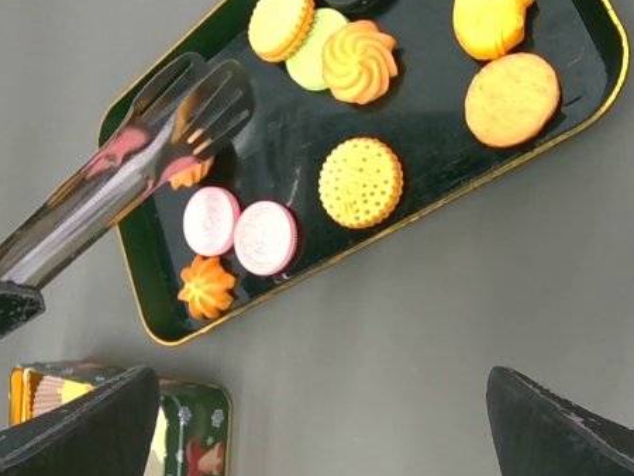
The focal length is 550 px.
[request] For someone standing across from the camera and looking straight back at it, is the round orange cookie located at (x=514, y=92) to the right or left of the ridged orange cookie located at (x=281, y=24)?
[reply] Left
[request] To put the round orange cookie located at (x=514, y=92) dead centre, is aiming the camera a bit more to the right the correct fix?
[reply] Yes
